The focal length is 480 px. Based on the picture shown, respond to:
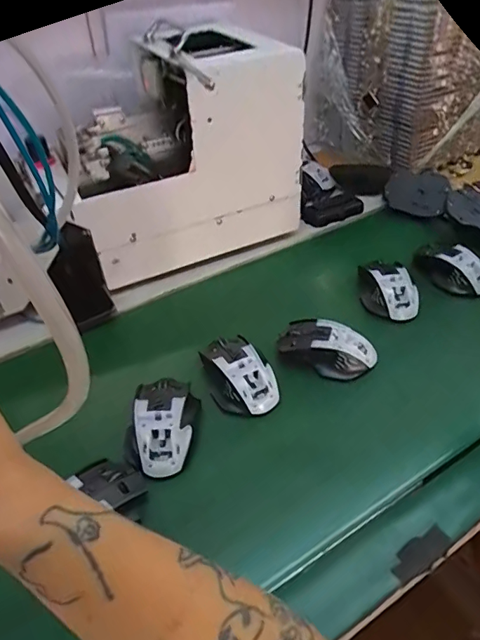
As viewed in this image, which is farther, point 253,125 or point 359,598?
point 253,125

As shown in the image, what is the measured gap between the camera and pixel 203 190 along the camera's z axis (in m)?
0.664

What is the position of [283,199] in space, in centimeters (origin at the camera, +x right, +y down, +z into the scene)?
(6.7, -18.6, 74.0)

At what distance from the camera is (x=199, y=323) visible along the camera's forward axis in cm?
76.4

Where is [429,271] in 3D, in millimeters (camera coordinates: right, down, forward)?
(298, -76, 752)

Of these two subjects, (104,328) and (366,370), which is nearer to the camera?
(366,370)

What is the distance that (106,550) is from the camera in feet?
0.722

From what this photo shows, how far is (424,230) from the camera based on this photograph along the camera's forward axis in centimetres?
88.1

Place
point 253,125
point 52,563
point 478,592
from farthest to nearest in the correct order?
point 478,592
point 253,125
point 52,563

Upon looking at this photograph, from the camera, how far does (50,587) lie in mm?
215

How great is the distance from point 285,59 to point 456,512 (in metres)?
0.547

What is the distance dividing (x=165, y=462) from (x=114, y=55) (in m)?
0.662

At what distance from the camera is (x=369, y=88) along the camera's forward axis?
885 mm

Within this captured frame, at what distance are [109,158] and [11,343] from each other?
0.287 meters

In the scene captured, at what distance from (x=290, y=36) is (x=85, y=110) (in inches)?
16.02

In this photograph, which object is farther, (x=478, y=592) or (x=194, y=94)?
(x=478, y=592)

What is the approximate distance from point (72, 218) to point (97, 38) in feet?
1.349

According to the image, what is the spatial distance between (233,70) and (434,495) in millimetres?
519

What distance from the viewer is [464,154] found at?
0.952 meters

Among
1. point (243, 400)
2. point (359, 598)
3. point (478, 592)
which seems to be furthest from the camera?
point (478, 592)

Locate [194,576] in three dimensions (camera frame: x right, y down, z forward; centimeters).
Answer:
(-2.3, 13.2, 24.5)

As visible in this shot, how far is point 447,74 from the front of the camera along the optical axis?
80.8 centimetres

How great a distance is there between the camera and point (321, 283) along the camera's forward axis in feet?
2.882
